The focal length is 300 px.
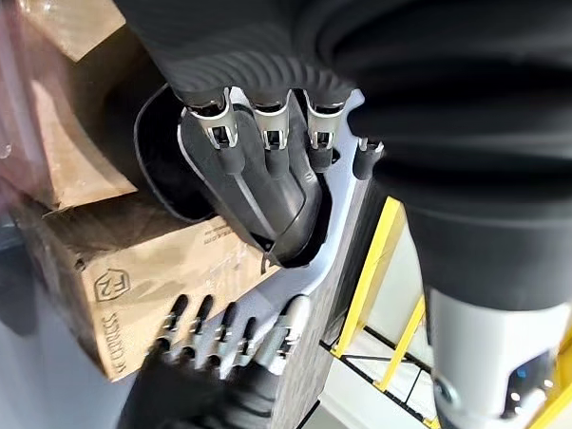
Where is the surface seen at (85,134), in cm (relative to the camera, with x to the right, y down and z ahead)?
(-16.0, -6.4, 24.7)

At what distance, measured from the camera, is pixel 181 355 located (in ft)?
0.64

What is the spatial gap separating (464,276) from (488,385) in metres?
0.03

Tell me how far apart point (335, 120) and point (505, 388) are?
12.0 centimetres

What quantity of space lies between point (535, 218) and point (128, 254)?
295 mm

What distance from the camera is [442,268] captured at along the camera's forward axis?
62 millimetres

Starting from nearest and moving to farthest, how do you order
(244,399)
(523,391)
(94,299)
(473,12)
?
(473,12) < (523,391) < (244,399) < (94,299)

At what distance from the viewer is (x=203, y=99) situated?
110 millimetres

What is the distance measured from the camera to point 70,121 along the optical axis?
0.777 ft

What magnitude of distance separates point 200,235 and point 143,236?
0.06 meters

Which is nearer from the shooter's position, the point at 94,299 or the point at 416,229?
the point at 416,229

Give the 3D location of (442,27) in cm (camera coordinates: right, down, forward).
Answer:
(2.3, -2.7, 4.5)

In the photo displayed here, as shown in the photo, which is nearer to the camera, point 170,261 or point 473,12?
point 473,12

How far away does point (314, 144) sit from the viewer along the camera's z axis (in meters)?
0.17

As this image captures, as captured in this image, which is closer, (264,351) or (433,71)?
(433,71)

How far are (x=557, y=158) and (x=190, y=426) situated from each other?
0.20m

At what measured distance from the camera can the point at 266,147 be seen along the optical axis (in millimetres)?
174

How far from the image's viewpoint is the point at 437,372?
7.3 centimetres

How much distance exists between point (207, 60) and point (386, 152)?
54mm

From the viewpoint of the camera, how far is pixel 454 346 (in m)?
0.07

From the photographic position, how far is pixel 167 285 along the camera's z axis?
1.049 ft

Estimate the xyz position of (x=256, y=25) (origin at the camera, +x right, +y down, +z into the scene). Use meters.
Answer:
(-0.006, -0.041, 0.067)

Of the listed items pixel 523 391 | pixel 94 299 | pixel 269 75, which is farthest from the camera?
pixel 94 299
